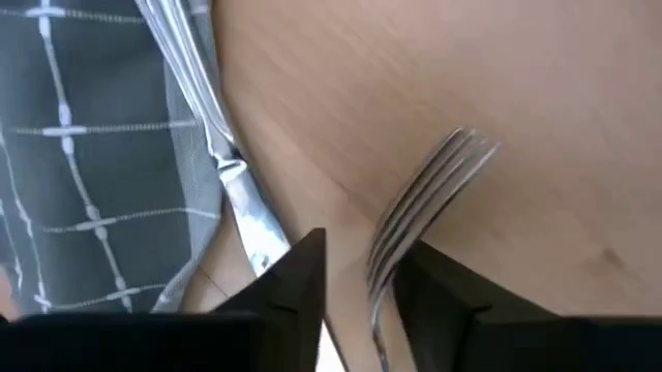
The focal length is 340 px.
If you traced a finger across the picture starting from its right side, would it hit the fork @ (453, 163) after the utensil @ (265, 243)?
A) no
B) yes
A) no
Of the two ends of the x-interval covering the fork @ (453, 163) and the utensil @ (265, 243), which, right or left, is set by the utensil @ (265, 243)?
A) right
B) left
B) left
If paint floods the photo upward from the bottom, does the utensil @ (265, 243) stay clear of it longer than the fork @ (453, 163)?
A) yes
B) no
B) no
